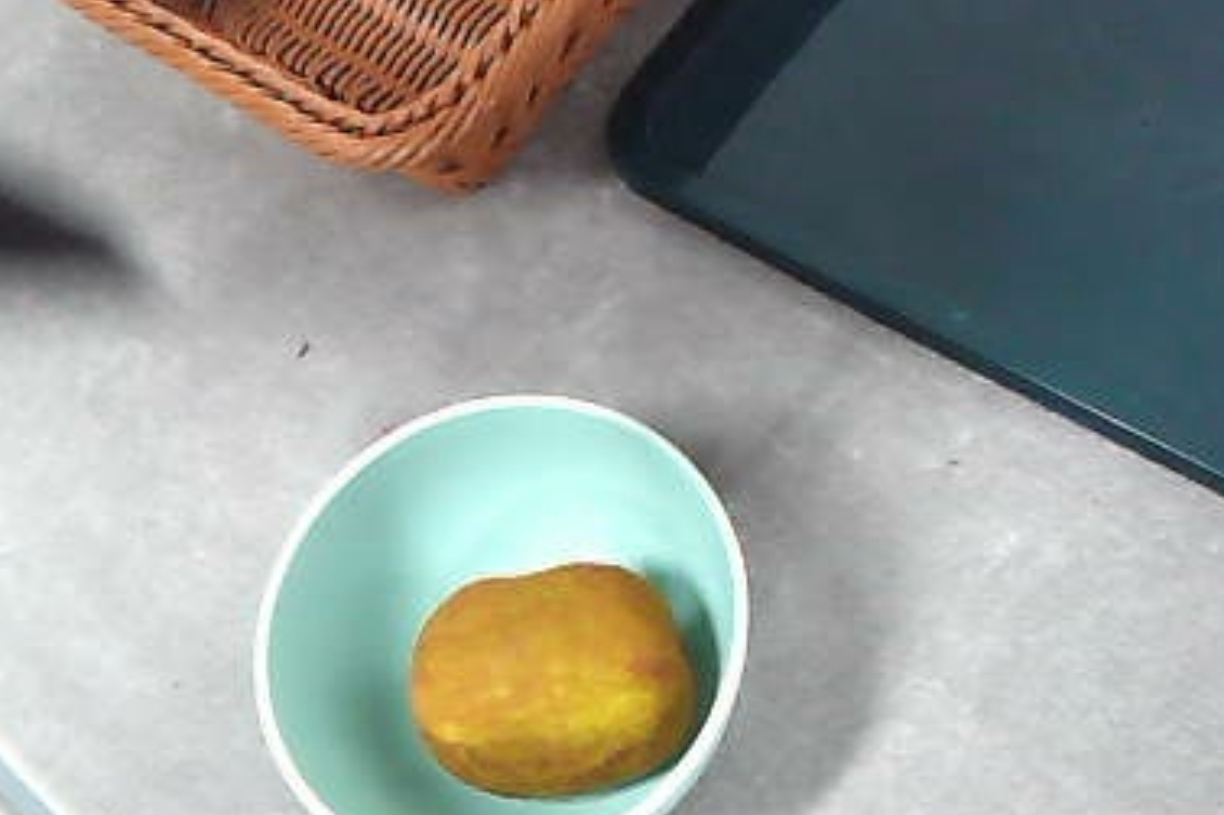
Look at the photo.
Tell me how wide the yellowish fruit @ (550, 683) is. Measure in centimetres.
6.7 centimetres
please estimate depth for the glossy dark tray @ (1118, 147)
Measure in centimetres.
39.2 centimetres
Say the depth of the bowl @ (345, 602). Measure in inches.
14.9 inches
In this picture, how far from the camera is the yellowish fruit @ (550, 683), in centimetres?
34.1 centimetres
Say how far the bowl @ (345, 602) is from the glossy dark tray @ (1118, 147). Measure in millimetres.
238 millimetres
